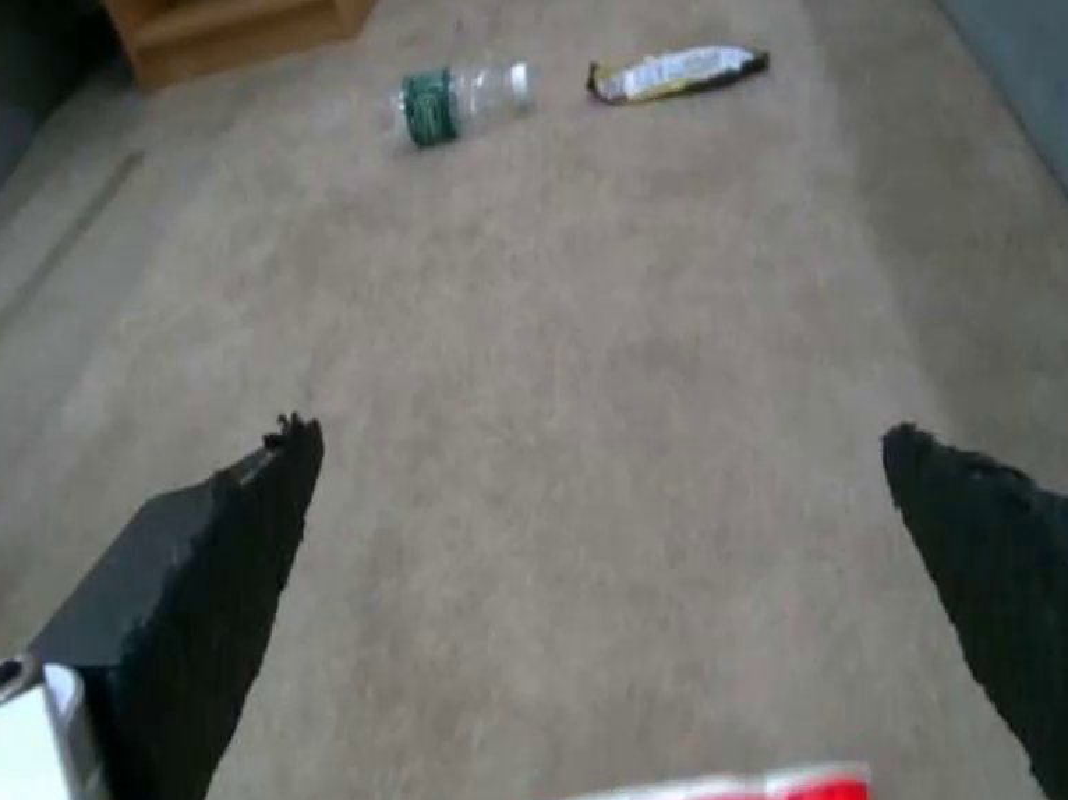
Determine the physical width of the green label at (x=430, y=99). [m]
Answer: About 0.060 metres.
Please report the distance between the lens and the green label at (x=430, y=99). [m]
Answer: About 0.785 metres.
